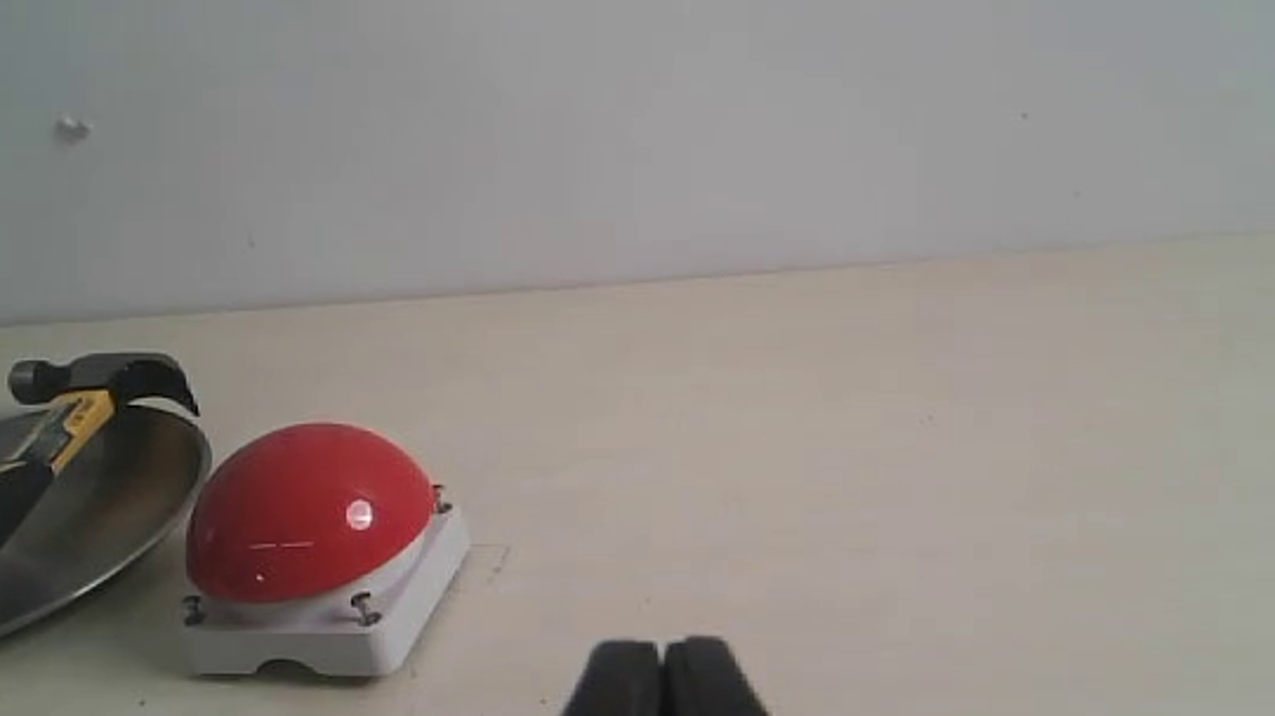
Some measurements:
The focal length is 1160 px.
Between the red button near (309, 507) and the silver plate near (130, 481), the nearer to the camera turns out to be the red button.
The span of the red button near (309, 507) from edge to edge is 9 centimeters.
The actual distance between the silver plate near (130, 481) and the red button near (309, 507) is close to 20 centimeters.
